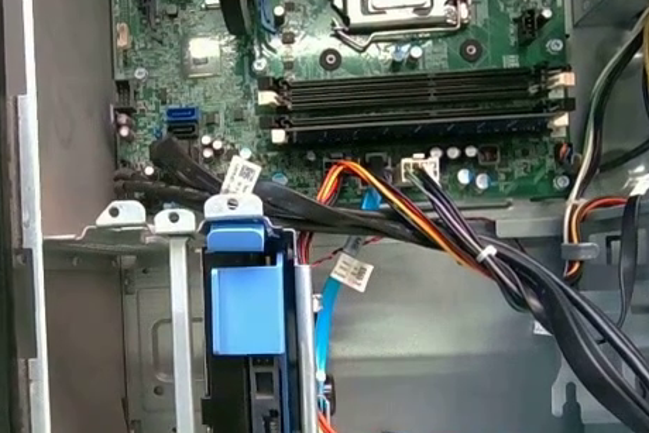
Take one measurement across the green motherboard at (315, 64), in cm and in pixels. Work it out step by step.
Actual size ≈ 24.2 cm
Opposite edges: (116, 64), (565, 64)
Size in the image = 565 - 116 = 449 px
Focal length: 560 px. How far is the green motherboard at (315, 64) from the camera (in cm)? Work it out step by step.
Depth = focal length · actual size / size in the image = 560 · 24.2 / 449 = 30.2 cm
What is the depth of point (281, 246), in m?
0.177
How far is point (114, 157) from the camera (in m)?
0.306
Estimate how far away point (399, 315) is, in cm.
31.8
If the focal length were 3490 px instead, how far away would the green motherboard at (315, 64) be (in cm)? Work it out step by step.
Depth = focal length · actual size / size in the image = 3490 · 24.2 / 449 = 188.1 cm
